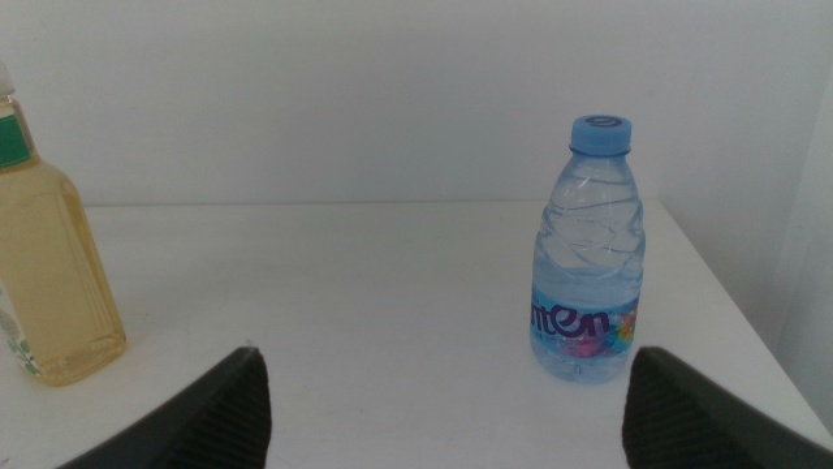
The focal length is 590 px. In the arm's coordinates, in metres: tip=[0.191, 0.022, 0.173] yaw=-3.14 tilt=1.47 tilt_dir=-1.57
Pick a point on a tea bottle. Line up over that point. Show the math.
Tea bottle: at (54, 272)
Going straight down, the gripper lands: below the picture
Error right in the picture: about -0.234 m
Error up in the picture: about 0.224 m
Picture right, in the arm's axes = (cos(yaw), sin(yaw)) = (cos(-3.14), sin(-3.14)) = (-1.000, -0.002)
Picture up, in the arm's axes = (-sin(yaw), cos(yaw)) = (0.002, -1.000)
Move = error right * picture right + error up * picture up = -0.234 * (-1.000, -0.002) + 0.224 * (0.002, -1.000) = (0.234, -0.224) m
Target = tip + move = (0.191, 0.022) + (0.234, -0.224) = (0.425, -0.202) m
Distance to move = sqrt(0.234^2 + (-0.224)^2) = 0.324 m
Lined up before the move (within 0.02 m)? 0.324 >= 0.02, so no
